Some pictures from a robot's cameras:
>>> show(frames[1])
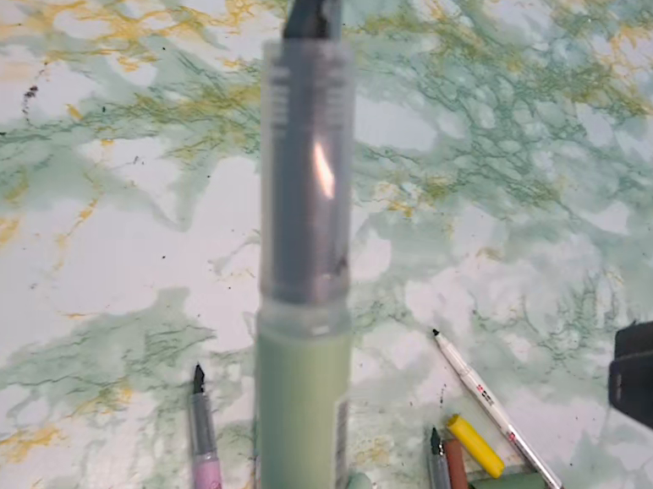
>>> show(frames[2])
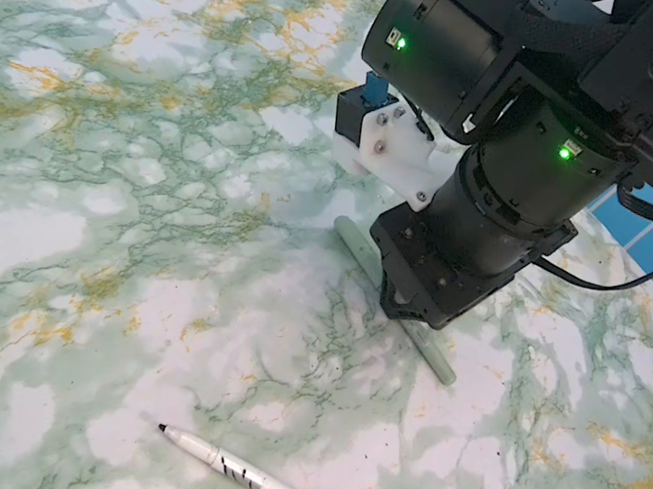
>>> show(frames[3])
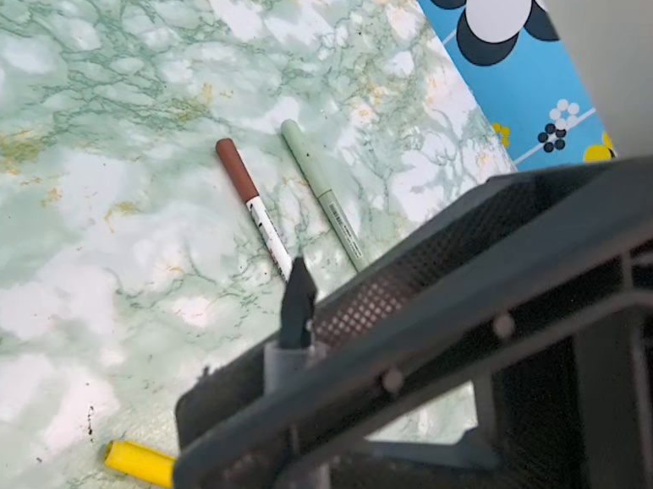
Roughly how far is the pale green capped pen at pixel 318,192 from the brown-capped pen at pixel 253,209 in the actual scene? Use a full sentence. The Euclidean distance from the pale green capped pen at pixel 318,192 to the brown-capped pen at pixel 253,209 measures 6.5 cm.
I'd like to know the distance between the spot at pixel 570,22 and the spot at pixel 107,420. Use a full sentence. A straight line from the spot at pixel 570,22 to the spot at pixel 107,420 would be 23.8 cm long.
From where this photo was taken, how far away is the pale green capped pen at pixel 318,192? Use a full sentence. The camera's distance to the pale green capped pen at pixel 318,192 comes out to 41.0 cm.
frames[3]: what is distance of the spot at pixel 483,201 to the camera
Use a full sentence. The camera sees the spot at pixel 483,201 at a depth of 9.9 cm.
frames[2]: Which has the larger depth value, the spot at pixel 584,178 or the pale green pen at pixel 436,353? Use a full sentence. Of the spot at pixel 584,178 and the pale green pen at pixel 436,353, the one sitting further away is the pale green pen at pixel 436,353.
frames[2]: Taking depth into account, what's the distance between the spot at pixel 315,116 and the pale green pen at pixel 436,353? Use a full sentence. In the real scene, the spot at pixel 315,116 and the pale green pen at pixel 436,353 are separated by 22.1 cm, point to point.
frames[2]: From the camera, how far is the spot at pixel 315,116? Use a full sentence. The spot at pixel 315,116 sits 50.4 cm from the camera.
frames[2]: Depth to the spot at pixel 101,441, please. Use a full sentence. The spot at pixel 101,441 appears at a camera distance of 27.4 cm.
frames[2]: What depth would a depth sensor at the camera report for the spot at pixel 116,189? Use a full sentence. The spot at pixel 116,189 has a depth from the camera of 35.9 cm.
